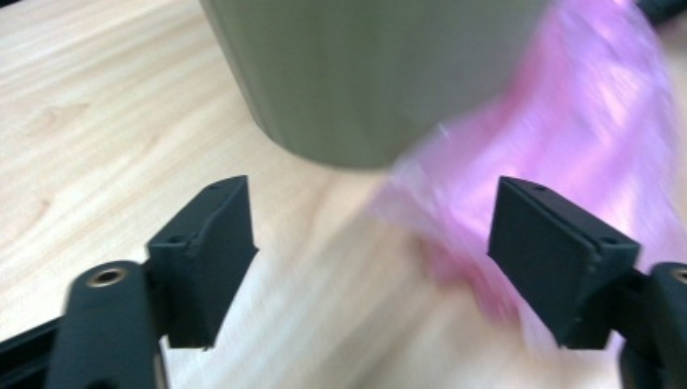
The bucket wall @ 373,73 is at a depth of 0.135 m.
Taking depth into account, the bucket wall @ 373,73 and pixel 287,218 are 0.080 m apart.
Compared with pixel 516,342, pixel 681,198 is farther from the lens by 0.035 m.
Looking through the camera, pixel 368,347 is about 0.140 m away.
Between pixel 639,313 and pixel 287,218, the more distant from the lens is pixel 287,218.
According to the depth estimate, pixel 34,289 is 0.157 m from the camera.
